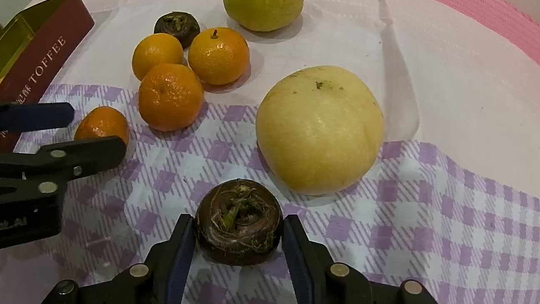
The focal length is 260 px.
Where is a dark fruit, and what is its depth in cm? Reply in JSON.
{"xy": [238, 222], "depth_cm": 11.0}
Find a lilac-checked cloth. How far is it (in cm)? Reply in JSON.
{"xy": [427, 248], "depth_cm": 9.8}
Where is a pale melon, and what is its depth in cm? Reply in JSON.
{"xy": [319, 129], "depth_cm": 10.1}
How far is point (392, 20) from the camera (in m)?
0.179
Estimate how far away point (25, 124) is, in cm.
12.3
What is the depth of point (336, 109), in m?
0.101
